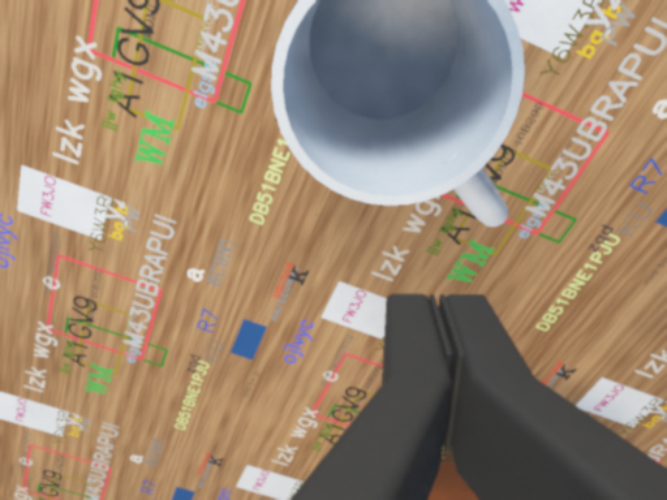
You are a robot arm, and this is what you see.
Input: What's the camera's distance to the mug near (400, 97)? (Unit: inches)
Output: 8.6 in
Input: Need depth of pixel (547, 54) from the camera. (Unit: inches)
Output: 8.3 in
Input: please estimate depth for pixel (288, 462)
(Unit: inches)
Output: 13.8 in
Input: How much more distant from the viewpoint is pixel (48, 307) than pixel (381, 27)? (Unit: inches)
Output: 3.4 in
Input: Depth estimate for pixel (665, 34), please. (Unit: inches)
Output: 8.1 in
